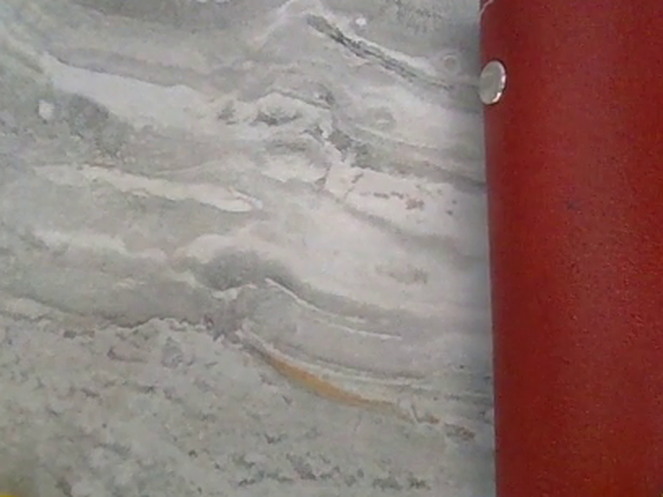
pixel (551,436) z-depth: 9.3 cm.
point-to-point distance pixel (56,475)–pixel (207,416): 2.4 cm.
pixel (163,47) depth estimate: 10.4 cm.
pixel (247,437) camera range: 9.9 cm.
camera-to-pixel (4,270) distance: 9.5 cm.
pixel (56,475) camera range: 9.3 cm.
